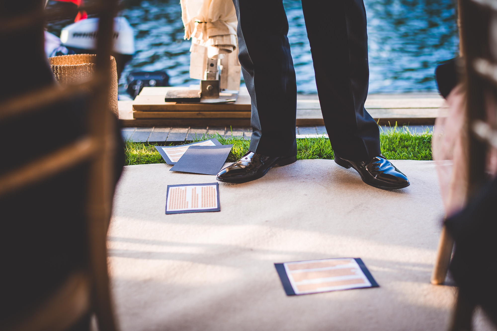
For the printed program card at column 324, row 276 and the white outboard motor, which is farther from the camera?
the white outboard motor
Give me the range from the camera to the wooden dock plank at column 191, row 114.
about 1.92 meters
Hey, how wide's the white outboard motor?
about 0.35 meters
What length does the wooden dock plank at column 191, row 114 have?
about 0.47 meters
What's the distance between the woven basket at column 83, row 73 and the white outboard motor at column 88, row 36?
about 1.31 meters
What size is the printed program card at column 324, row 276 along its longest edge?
about 0.21 meters
